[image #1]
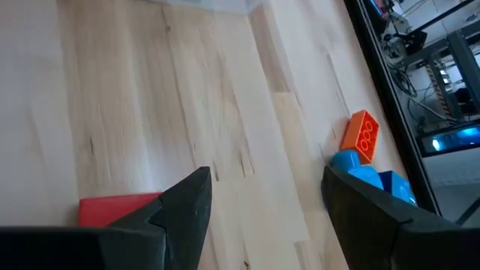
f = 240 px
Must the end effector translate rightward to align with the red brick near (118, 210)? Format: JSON {"value": false}
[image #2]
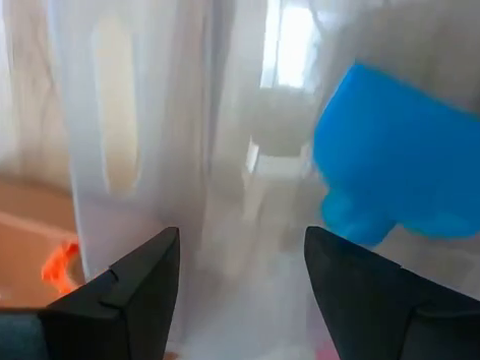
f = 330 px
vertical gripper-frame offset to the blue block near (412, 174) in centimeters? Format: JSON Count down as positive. {"down_cm": -2.2}
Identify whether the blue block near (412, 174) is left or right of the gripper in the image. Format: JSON {"value": "right"}
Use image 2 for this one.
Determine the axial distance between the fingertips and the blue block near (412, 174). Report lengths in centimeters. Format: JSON {"value_cm": 0.5}
